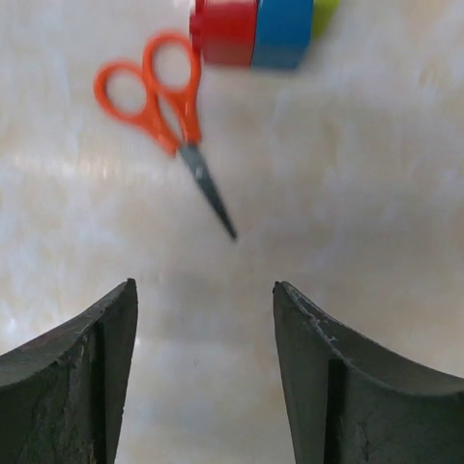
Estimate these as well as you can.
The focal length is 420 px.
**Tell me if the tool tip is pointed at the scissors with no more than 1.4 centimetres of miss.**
No

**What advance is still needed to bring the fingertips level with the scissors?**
Approximately 7.8 centimetres.

